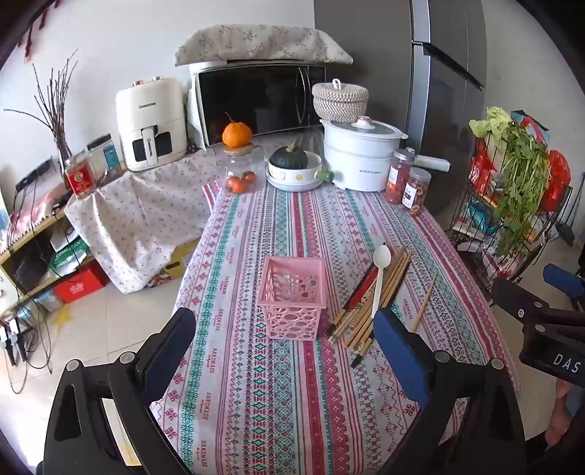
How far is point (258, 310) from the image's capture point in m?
0.350

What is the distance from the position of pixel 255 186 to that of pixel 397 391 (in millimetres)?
619

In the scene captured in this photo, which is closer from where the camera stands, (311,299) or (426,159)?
(311,299)

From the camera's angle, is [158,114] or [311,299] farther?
[158,114]

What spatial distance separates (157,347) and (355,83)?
1042 millimetres

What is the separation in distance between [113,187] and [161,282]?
0.407 metres

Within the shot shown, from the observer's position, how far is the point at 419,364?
62 mm

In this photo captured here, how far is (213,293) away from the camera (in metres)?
0.377

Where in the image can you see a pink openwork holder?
(291, 297)

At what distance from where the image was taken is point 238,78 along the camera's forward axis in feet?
1.723

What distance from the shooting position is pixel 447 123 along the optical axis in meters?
0.652

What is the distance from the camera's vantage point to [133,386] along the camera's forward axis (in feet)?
0.160

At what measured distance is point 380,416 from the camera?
0.676 ft

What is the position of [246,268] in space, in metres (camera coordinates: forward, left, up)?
(0.423, 0.075, -0.041)

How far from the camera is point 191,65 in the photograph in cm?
54.3

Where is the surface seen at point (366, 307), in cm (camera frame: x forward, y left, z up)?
(33.8, -12.9, -9.7)

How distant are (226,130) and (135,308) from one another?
0.707 metres

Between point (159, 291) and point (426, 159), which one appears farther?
point (159, 291)
